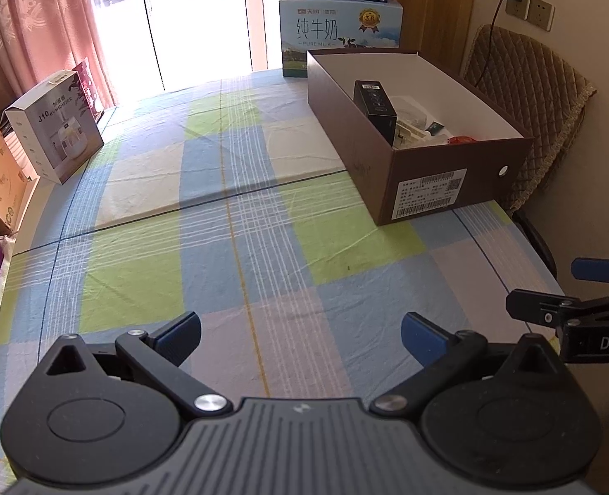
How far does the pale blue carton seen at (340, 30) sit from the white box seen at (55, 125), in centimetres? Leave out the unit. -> 60.9
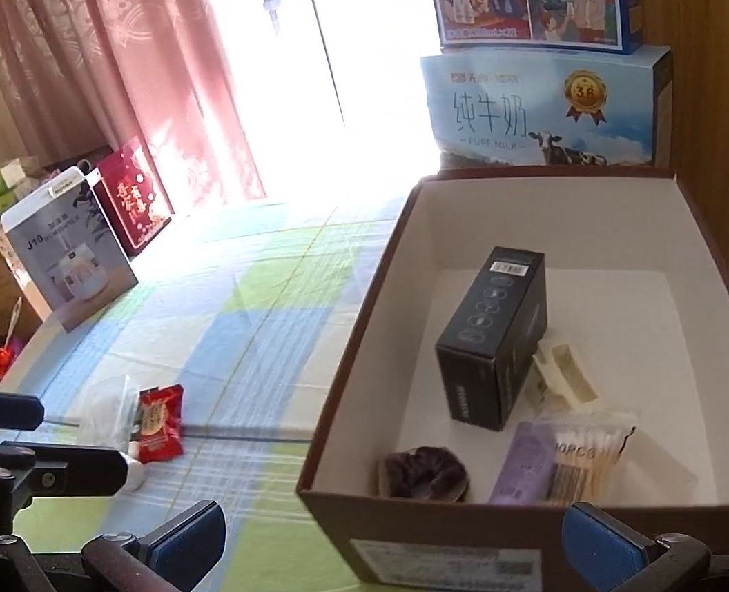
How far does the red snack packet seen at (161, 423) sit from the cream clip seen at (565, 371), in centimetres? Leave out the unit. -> 34.7
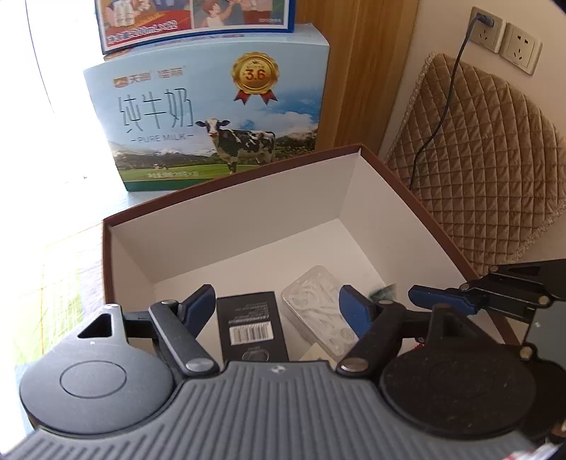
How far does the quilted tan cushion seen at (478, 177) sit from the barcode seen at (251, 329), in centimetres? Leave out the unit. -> 52.4
